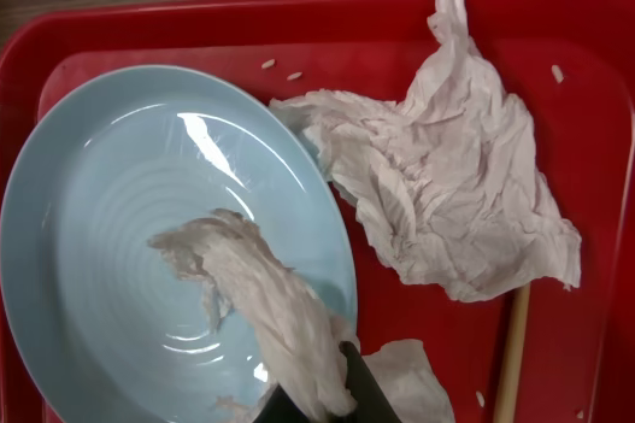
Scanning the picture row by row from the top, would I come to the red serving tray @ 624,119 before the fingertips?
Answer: yes
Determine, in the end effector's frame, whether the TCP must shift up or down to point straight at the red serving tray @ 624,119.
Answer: up
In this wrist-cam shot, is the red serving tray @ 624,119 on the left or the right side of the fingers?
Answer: right
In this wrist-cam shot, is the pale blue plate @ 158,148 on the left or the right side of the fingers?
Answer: left
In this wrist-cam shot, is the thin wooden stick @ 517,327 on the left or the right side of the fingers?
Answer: right
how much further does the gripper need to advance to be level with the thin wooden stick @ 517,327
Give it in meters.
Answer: 0.045 m
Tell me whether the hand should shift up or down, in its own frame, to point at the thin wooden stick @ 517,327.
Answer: down
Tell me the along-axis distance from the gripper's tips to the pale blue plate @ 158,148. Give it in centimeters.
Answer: 10.7 cm
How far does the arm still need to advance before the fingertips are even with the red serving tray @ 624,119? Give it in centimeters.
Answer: 6.4 cm
